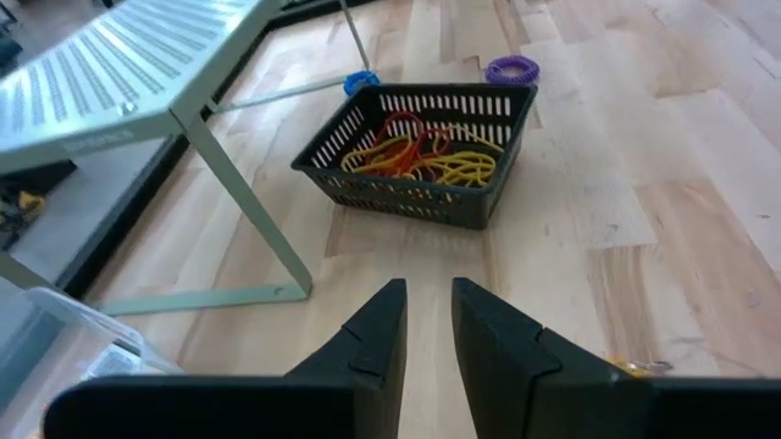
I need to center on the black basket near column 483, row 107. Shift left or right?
right
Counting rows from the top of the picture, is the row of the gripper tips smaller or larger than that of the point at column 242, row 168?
larger
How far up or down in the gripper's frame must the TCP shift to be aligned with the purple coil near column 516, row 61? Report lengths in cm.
up 7.3 cm
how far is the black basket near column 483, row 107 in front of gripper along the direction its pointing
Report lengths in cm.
21.6 cm
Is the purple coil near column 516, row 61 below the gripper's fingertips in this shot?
no
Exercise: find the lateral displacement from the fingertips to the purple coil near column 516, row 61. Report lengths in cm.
right 11.3 cm
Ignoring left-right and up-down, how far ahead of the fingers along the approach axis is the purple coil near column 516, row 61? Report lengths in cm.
33.4 cm
